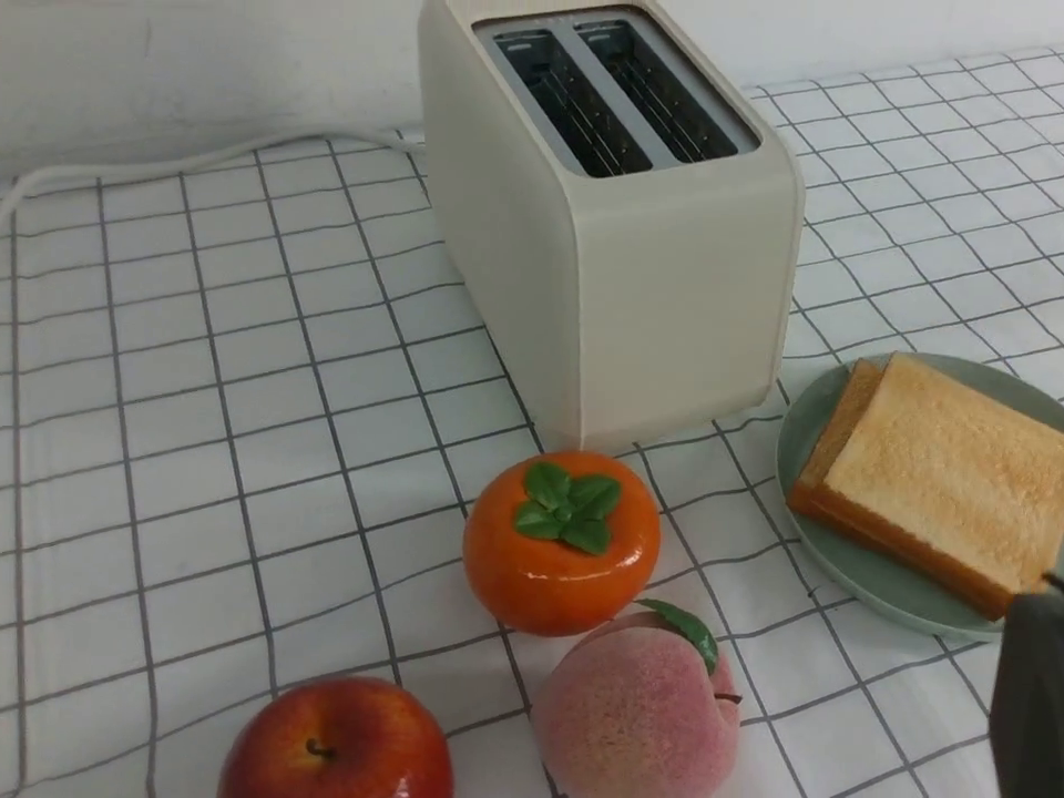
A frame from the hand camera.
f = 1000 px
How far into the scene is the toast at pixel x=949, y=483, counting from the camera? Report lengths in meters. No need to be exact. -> 0.48 meters
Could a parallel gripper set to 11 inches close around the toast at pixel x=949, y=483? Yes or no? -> yes
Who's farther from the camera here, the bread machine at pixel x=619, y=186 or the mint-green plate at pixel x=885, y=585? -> the mint-green plate
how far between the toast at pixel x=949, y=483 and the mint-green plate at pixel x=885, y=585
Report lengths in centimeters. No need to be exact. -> 6 centimeters
